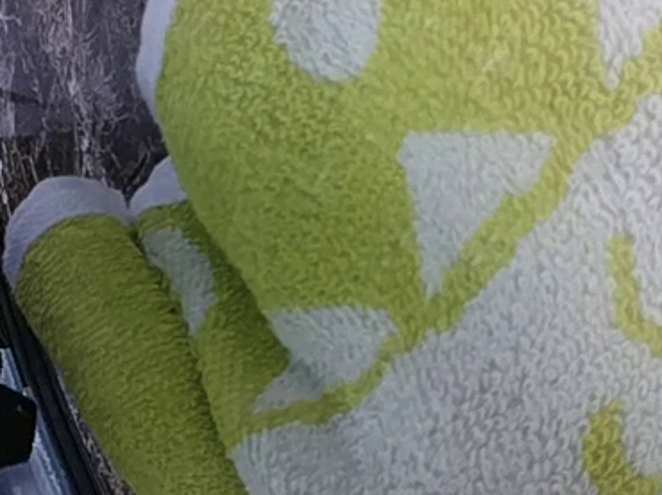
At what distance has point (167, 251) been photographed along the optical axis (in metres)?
0.099

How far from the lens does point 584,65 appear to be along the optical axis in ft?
0.173

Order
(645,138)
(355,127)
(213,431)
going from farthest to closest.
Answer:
(213,431), (355,127), (645,138)

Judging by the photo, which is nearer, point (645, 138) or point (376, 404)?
point (645, 138)

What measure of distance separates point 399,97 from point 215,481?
63 mm

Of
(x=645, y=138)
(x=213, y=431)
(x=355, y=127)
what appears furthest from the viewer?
(x=213, y=431)

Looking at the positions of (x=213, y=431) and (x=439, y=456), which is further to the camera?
(x=213, y=431)

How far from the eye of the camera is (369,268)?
74 millimetres

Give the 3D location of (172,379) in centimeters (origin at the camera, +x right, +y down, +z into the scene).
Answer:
(-2.5, 2.1, 9.2)

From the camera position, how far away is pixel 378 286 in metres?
0.073

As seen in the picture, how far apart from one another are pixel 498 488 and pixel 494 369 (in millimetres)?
14

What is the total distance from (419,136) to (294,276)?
0.086ft

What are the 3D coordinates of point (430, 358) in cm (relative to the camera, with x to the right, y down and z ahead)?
(1.2, 1.3, 6.9)

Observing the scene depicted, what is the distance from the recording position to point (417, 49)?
64mm

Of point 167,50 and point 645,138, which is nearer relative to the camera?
point 645,138

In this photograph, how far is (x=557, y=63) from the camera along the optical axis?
0.179 feet

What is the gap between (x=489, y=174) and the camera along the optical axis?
0.061 meters

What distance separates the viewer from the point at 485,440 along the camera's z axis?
0.210ft

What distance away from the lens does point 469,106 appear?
0.061 meters

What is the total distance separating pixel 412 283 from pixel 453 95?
0.85 inches

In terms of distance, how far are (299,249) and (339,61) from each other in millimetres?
25

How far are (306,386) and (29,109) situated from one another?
0.231 metres

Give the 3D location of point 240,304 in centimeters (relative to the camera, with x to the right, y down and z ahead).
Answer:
(-1.4, 0.9, 9.3)
